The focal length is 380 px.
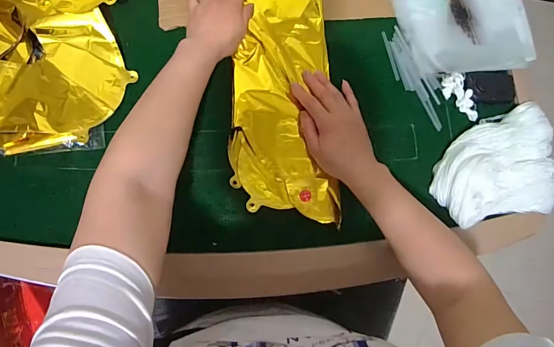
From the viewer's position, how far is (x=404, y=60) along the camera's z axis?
0.542 meters

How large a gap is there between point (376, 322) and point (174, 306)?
0.332 meters

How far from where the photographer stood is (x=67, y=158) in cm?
44.9

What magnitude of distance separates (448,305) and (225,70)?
40.4 centimetres

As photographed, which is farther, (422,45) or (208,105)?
(422,45)

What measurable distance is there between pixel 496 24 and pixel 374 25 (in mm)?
242

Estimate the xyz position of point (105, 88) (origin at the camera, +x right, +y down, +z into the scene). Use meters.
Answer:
(-0.227, -0.105, 0.460)

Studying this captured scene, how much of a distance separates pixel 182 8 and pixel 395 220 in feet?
1.329

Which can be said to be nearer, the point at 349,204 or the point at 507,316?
the point at 507,316

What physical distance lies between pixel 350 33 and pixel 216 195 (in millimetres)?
307

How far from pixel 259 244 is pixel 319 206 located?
0.296 ft

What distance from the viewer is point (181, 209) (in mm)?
485

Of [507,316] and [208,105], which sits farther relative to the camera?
[208,105]

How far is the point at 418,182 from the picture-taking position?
52.1cm

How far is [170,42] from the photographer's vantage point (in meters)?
0.495

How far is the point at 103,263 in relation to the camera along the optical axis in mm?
247

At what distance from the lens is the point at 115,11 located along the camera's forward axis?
0.500 metres

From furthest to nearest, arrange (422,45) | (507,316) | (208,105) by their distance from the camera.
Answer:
1. (422,45)
2. (208,105)
3. (507,316)

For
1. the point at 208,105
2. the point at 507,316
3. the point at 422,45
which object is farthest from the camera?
the point at 422,45

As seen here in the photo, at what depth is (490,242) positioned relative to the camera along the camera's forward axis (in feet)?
4.859

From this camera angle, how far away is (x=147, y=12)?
1.629ft

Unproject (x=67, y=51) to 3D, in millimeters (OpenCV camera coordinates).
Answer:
(-289, -155, 448)

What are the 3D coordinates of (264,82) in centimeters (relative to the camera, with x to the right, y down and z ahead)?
(-1.7, -12.2, 50.5)
